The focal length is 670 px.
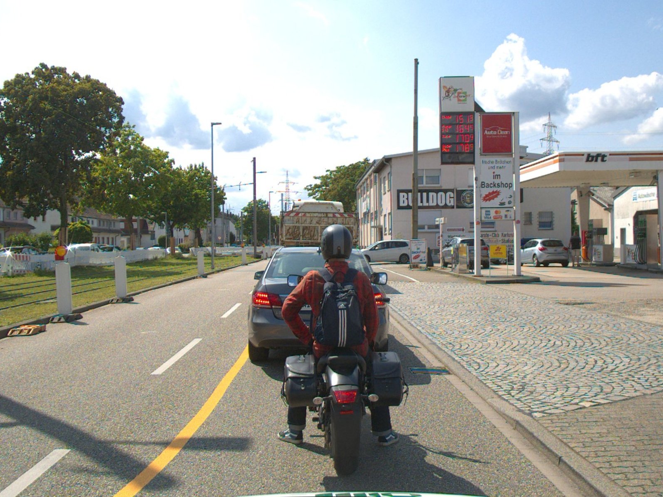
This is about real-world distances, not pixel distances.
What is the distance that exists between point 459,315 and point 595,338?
4.17 metres

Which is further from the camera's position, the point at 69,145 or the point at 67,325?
the point at 69,145

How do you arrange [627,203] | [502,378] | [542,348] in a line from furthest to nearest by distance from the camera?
[627,203], [542,348], [502,378]

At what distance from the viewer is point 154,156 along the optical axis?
188 ft

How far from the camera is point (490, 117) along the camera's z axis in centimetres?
2560

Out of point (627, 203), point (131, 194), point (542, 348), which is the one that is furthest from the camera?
point (131, 194)

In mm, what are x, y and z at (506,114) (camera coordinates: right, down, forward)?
(6706, -4896, 25603)

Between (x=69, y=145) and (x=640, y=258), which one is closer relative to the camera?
(x=640, y=258)

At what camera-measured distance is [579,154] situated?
28598mm

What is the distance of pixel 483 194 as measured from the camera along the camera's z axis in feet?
84.3

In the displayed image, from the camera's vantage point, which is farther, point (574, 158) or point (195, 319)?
point (574, 158)

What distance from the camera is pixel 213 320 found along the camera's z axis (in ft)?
44.1

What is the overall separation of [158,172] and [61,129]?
62.1 feet

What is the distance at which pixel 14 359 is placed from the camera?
9.54 metres

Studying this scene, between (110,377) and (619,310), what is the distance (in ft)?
33.7

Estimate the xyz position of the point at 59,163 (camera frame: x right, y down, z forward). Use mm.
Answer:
(-15798, -4710, 38874)

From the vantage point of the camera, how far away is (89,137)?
138 feet

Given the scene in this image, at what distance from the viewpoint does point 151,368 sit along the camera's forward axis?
27.2 feet

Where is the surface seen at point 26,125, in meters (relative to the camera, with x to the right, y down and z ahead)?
(-18.77, -7.24, 41.21)

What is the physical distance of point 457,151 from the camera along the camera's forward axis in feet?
84.1

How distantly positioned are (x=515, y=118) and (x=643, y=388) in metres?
20.1

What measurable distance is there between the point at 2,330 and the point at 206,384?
641 cm

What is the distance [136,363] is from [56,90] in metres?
33.7
